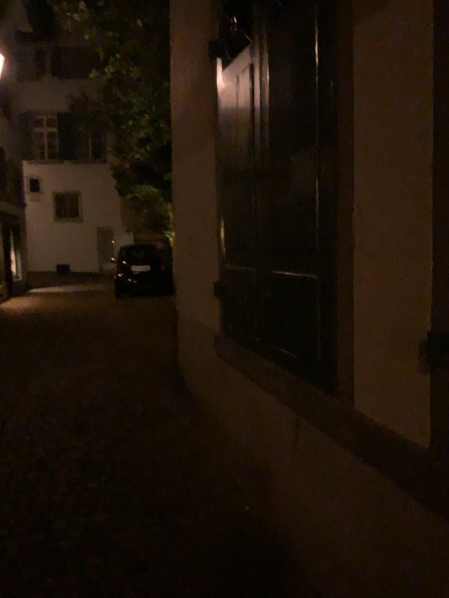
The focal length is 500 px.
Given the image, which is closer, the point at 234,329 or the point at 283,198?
the point at 283,198

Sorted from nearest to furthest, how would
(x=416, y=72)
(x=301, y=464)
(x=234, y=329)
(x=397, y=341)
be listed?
1. (x=416, y=72)
2. (x=397, y=341)
3. (x=301, y=464)
4. (x=234, y=329)

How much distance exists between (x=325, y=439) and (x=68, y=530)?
153 cm

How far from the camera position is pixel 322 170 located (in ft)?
6.36

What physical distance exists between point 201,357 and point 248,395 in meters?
0.99

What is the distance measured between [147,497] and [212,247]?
1.73 m

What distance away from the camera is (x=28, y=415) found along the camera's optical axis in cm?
436

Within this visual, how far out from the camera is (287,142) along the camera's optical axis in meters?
2.19

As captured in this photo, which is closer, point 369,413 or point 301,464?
point 369,413

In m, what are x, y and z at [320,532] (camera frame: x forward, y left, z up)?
(2.08, -0.40, -1.00)

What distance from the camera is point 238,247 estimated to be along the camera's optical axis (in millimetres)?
2881

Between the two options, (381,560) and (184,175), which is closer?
(381,560)

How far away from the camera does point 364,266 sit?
1724mm

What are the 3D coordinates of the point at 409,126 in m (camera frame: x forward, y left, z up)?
(1.45, -0.54, 0.48)

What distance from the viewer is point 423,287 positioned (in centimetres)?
145

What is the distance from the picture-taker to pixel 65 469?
333 cm

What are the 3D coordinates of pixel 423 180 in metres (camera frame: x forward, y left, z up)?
(1.40, -0.56, 0.32)

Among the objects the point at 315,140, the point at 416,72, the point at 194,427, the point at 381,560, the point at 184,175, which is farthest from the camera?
the point at 194,427

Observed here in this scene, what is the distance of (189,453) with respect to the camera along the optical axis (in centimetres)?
350

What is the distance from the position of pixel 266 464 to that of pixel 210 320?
126 cm

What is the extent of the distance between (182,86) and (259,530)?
2.91m

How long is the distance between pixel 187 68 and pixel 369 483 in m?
2.96

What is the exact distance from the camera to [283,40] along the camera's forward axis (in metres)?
2.17
